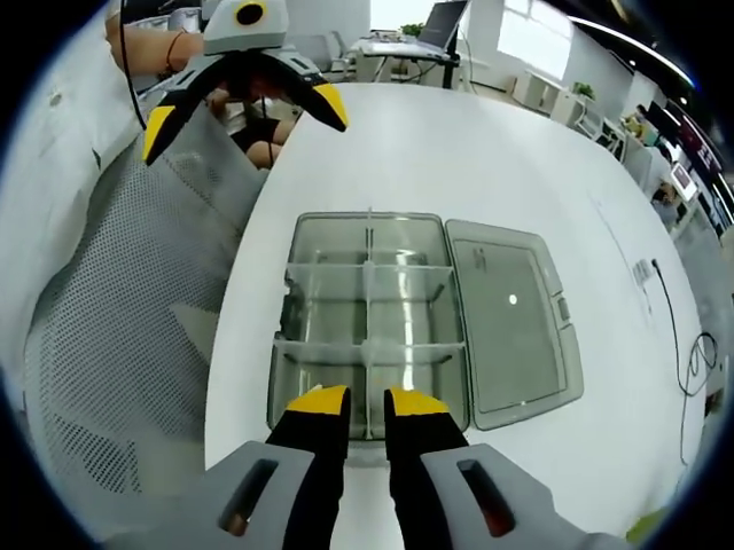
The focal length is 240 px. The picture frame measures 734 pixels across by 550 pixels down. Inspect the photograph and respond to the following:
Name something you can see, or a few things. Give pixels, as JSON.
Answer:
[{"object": "open clear plastic box", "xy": [327, 304]}]

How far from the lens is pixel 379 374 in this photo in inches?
6.74

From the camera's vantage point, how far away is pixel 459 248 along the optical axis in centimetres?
19.3

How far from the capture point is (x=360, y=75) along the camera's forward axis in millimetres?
1874

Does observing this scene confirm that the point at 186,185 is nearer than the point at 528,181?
Yes

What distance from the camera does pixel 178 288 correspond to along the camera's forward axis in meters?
0.180

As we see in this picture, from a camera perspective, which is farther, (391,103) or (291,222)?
(391,103)

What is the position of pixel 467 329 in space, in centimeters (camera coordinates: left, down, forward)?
(-6.4, 3.2, 14.5)

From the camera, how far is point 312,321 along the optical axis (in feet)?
0.633

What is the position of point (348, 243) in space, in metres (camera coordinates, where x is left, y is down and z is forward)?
(0.018, -0.033, 0.216)

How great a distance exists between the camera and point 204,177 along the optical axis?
8.36 inches

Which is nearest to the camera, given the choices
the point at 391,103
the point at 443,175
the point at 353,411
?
the point at 353,411

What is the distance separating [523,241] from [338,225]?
0.177m

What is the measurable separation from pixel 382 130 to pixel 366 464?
451mm

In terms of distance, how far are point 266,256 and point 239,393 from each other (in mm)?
134

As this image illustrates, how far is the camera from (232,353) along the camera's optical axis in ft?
0.582

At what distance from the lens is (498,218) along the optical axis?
0.840 feet

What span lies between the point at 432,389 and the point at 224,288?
0.735 feet
